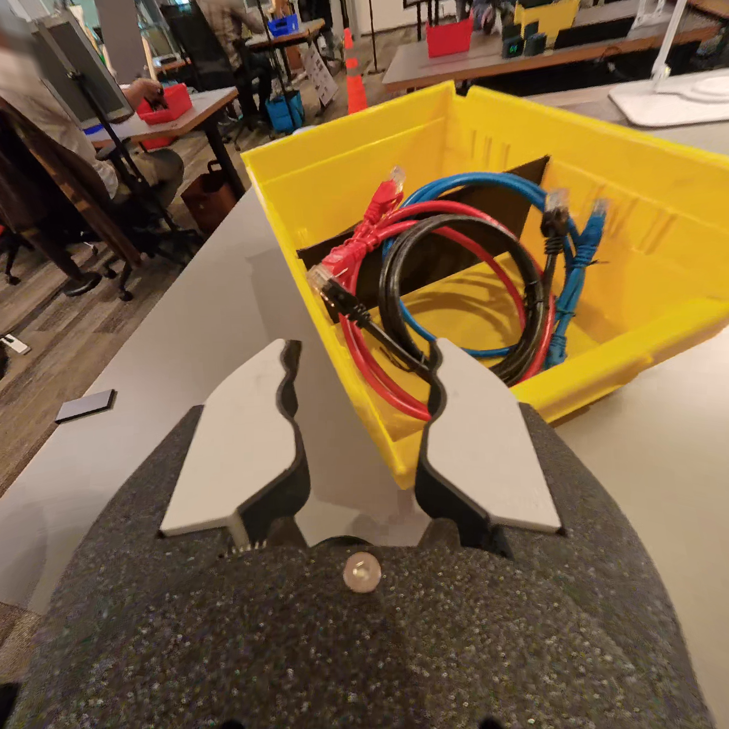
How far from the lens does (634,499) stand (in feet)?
0.523

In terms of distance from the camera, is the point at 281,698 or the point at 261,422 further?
the point at 261,422

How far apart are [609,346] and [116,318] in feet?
7.655

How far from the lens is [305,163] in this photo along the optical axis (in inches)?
11.29

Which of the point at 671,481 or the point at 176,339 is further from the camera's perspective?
the point at 176,339

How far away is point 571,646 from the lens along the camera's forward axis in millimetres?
42

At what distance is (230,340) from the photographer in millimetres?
281

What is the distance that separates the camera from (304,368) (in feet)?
0.811

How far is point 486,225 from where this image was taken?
192mm

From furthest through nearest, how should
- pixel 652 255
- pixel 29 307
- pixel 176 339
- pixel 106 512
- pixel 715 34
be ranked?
1. pixel 29 307
2. pixel 715 34
3. pixel 176 339
4. pixel 652 255
5. pixel 106 512

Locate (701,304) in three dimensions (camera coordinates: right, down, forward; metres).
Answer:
(0.176, -0.031, 0.159)

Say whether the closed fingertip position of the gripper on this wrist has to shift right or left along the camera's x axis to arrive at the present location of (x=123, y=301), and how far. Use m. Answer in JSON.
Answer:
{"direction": "left", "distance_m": 1.506}

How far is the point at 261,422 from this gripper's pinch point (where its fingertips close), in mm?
71

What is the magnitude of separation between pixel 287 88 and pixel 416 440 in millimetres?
5649

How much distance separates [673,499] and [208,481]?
217 mm

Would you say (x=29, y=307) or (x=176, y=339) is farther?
(x=29, y=307)

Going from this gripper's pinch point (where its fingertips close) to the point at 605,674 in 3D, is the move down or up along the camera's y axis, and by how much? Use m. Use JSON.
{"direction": "down", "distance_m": 0.050}

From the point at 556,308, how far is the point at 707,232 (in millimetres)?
74

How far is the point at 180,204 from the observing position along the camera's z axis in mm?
2668

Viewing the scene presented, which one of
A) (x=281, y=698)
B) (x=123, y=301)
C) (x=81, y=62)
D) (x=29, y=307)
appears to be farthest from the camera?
(x=29, y=307)

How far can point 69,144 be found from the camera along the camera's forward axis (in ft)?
4.448

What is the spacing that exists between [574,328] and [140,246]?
242.2cm

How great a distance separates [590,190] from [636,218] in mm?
36

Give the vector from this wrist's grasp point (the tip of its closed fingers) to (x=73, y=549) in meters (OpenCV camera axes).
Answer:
(-0.181, 0.126, 0.048)

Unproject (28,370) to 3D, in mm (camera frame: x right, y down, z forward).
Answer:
(-1846, 32, 1679)

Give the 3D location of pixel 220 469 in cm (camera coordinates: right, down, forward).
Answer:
(-3.3, 2.4, 7.1)

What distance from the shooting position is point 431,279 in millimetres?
269
